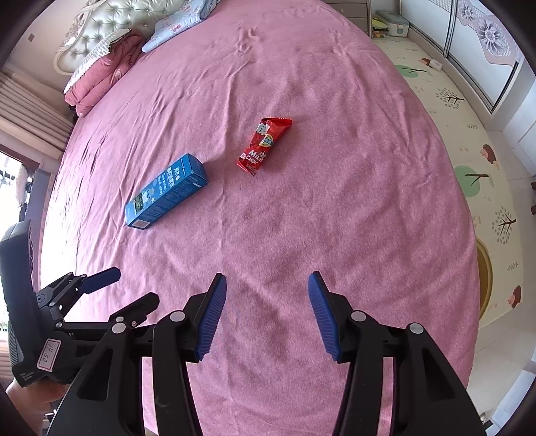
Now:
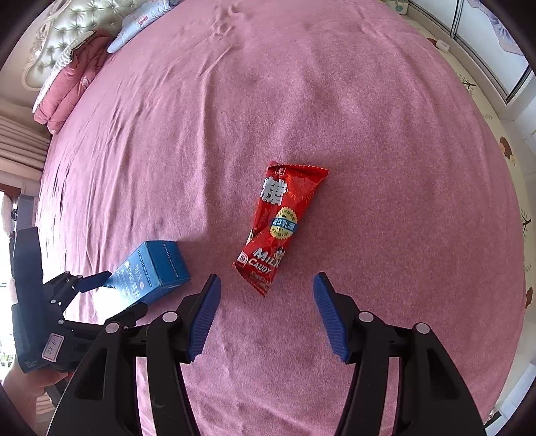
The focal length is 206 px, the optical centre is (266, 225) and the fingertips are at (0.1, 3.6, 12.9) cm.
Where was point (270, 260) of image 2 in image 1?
[257, 157]
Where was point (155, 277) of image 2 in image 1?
[189, 170]
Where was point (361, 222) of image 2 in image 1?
[308, 144]
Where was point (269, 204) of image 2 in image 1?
[260, 134]
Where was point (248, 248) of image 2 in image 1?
[246, 150]
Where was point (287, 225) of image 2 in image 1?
[267, 141]
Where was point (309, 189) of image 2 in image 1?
[281, 128]
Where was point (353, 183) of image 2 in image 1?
[306, 128]
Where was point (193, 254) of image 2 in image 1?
[214, 166]
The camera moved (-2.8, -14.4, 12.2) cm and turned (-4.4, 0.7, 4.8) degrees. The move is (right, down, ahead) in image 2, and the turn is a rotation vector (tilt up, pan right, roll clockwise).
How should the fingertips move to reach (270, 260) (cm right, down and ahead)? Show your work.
Same point in image 1: (257, 157)
Lens distortion: small
With the camera's turn undone = (257, 157) rotated by (4.4, -0.7, -4.8) degrees = (248, 140)
Disparity in y = 140 - 260 = -120 px
Pixels from centre = 140 - 225 = -85 px
Depth = (focal length · move down - pixels from centre · move ahead) / disparity = (206 · (-14.4) - (-85) · 12.2) / (-120) = (-2966.4 - (-1037)) / (-120) = -1929.4 / (-120) = 16.1 cm
Right of the camera = (x - centre x) · depth / focal length = (270 - 266) · 16.1 / 206 = 0.3 cm
Down from the camera = (y - centre y) · depth / focal length = (260 - 225) · 16.1 / 206 = 2.7 cm
Offset = (right, down, depth) - fingertips = (0.3, 2.7, 16.1) - (0.1, 3.6, 12.9) = (0.2, -0.9, 3.2) cm
Between the fingers? no
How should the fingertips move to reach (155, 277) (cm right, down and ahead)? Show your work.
Same point in image 1: (189, 170)
Lens distortion: too large to triangulate
Depth ≈ 16.2 cm
Right of the camera ≈ -10.0 cm
Down from the camera ≈ 4.7 cm
Offset = (right, down, depth) - fingertips = (-10.0, 4.7, 16.2) - (0.1, 3.6, 12.9) = (-10.1, 1.1, 3.3) cm
Between the fingers? no
